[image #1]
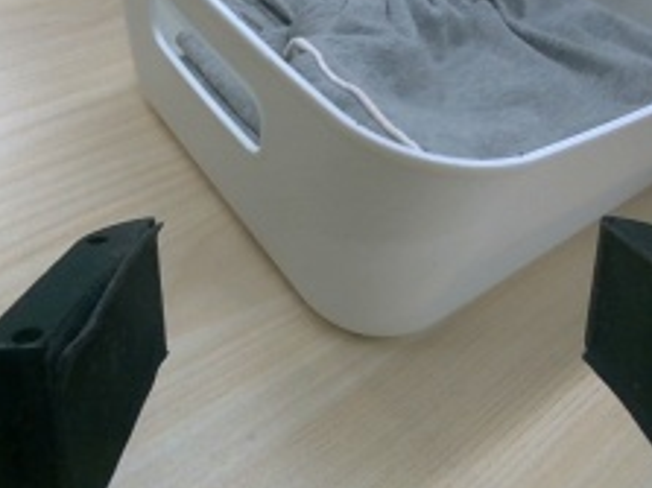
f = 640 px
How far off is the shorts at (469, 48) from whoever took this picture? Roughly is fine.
around 30 centimetres
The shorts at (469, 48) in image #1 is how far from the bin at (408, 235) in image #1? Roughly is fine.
around 17 centimetres
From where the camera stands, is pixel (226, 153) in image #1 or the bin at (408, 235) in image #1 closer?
the bin at (408, 235) in image #1
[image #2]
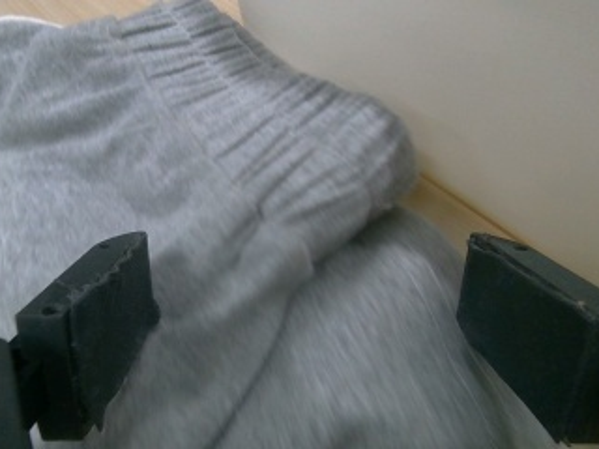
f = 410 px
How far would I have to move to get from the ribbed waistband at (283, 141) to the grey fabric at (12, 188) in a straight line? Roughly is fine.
around 10 centimetres
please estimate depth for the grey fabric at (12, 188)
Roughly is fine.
around 14 centimetres
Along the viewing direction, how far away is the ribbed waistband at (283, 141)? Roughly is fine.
around 16 centimetres
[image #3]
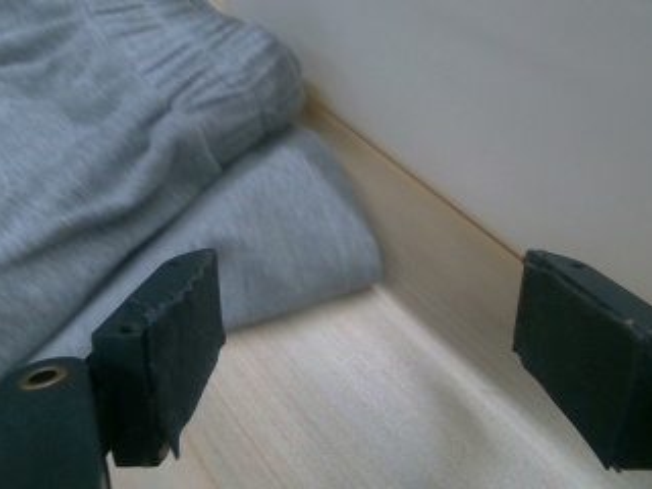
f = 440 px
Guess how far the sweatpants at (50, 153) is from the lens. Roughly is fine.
around 16 centimetres
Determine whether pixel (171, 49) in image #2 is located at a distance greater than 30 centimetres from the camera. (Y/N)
N
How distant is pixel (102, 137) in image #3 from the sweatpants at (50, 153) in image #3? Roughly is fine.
around 2 centimetres
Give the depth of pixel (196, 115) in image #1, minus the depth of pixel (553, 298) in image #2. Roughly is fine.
14 centimetres
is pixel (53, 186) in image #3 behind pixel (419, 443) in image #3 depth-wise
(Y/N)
Y
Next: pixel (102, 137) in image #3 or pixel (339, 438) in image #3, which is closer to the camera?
pixel (339, 438) in image #3
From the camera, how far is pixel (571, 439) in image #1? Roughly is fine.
around 20 centimetres
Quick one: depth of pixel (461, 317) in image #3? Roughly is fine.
around 14 centimetres
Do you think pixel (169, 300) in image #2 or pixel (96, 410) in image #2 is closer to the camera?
pixel (96, 410) in image #2
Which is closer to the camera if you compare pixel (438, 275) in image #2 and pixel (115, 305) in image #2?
pixel (115, 305) in image #2
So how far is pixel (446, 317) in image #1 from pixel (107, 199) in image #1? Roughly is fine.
around 13 centimetres
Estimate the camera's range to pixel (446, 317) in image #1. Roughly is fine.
around 23 centimetres
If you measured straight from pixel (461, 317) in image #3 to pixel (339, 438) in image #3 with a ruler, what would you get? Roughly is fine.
around 5 centimetres
